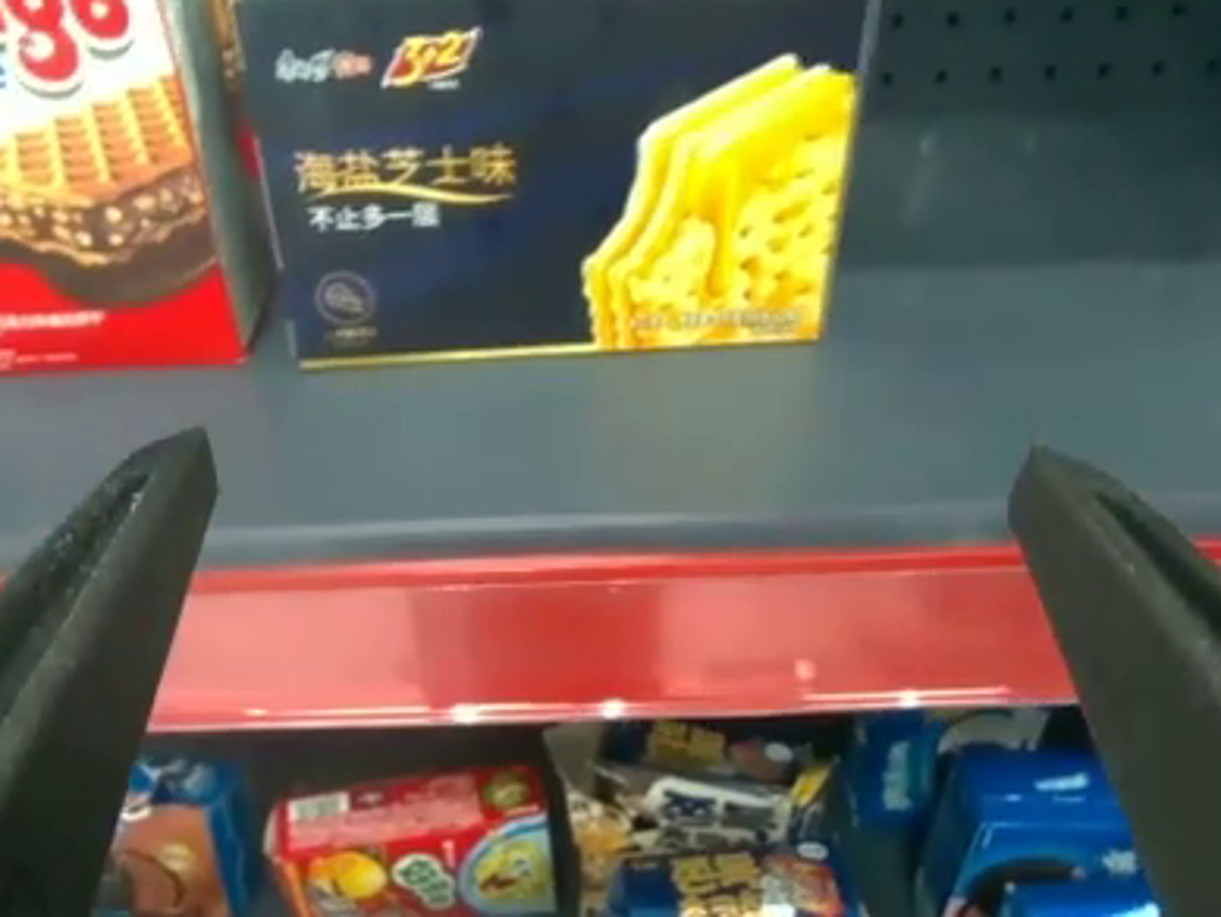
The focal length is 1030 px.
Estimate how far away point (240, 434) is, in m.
0.263
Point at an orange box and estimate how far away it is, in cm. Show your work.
Location: (415, 852)
Edges: (275, 873), (549, 837)
Size in pixels = sqrt((549 - 275)^2 + (873 - 837)^2) = 276 px
Real size ≈ 14.0 cm
Distance = focal length * real size / size in pixels = 1030 * 14.0 / 276 = 52.2 cm
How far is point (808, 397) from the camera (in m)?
0.276
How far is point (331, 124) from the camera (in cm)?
24.5
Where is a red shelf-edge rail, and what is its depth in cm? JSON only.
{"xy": [651, 632], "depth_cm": 23.0}
